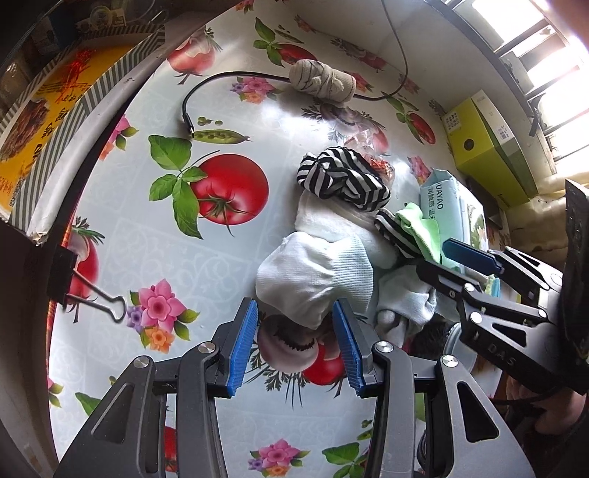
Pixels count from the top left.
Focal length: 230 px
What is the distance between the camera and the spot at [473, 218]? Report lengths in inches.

7.8 in

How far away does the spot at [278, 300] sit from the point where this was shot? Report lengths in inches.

6.2 in

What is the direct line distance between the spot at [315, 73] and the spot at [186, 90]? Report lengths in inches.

5.6 in

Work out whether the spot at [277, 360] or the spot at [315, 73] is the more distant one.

the spot at [315, 73]

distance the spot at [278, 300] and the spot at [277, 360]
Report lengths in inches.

2.2 in

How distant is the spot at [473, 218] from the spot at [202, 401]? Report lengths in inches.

11.3 in

